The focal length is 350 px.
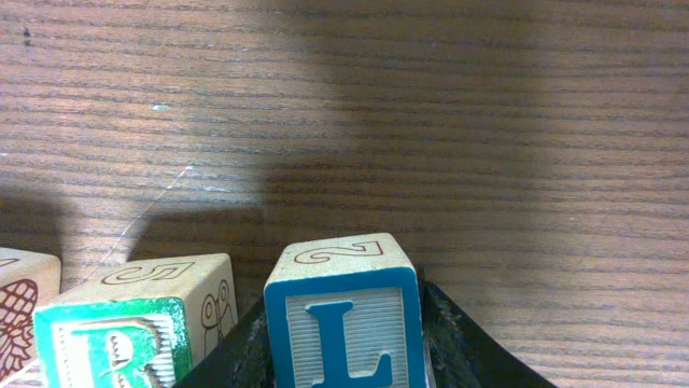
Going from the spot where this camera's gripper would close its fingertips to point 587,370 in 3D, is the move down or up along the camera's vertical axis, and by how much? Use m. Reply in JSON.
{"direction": "down", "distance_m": 0.017}

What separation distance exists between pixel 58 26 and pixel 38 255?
6.1 cm

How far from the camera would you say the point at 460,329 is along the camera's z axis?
2.77 inches

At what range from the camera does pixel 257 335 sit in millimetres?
72

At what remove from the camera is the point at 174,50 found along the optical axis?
0.09m

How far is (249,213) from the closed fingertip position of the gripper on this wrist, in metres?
0.04

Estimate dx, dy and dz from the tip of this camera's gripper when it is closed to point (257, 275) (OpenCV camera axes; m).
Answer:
(-0.023, -0.012, 0.003)

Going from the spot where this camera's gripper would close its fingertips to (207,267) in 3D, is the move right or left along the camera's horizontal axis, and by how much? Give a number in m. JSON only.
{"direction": "left", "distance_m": 0.032}

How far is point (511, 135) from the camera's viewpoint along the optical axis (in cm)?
9.5

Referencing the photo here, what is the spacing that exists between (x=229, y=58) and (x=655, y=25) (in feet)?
0.37

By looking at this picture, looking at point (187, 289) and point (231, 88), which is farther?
point (231, 88)

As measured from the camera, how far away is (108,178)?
9.5 cm

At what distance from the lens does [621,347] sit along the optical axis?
0.332 ft

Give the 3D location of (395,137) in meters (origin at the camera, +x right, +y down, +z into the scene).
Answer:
(0.015, -0.015, 0.095)

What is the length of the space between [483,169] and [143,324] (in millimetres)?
89

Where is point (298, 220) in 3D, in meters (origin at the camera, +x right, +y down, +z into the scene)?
(-0.012, 0.008, 0.096)

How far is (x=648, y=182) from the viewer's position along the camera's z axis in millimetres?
97

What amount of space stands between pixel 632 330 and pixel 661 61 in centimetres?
7.6

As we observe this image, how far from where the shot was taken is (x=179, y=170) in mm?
95

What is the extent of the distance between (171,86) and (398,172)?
65 mm

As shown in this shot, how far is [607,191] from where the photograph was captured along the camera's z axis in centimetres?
9.7

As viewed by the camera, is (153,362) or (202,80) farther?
(202,80)

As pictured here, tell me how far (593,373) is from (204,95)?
0.14 m

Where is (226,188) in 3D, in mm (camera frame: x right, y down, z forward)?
(-31, -1, 95)

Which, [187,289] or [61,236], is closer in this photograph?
[187,289]
